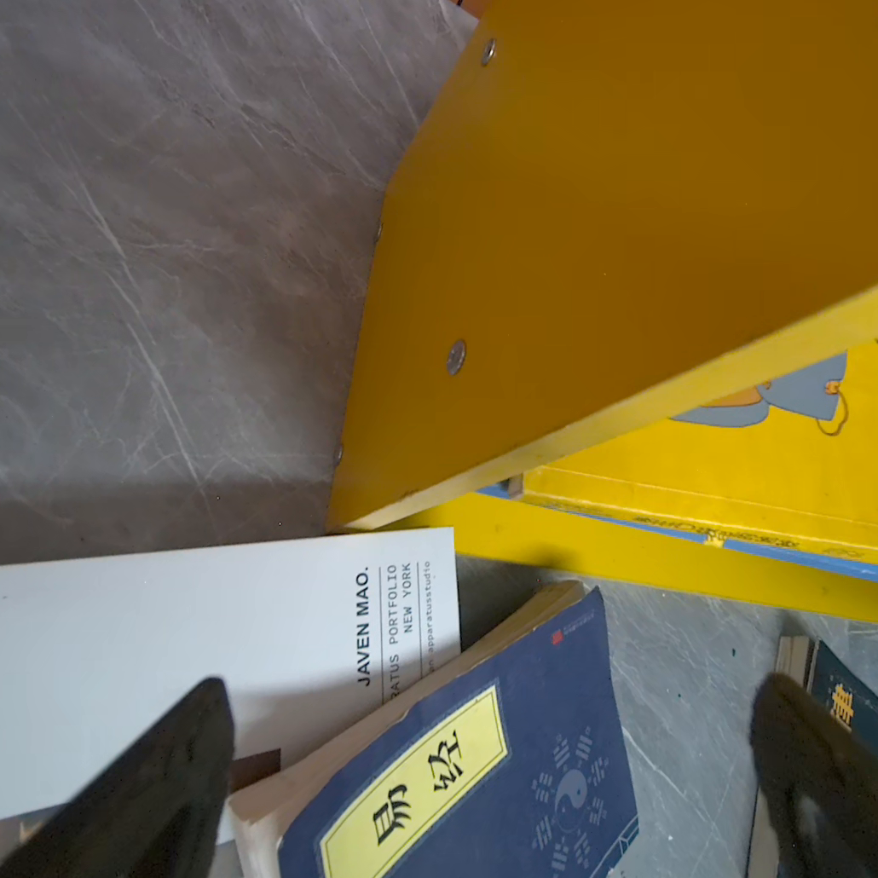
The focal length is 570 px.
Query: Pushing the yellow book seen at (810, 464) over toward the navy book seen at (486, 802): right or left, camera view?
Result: Left
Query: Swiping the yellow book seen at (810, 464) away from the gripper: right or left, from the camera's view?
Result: Right
